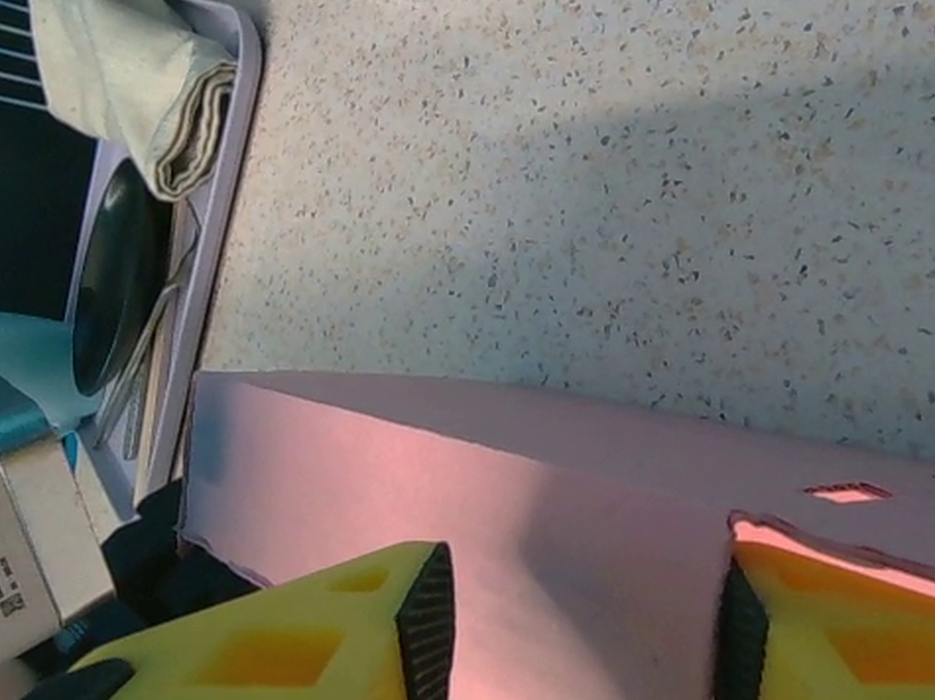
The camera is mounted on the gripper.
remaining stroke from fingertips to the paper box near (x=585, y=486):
0.2 inches.
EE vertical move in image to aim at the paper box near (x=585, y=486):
Up.
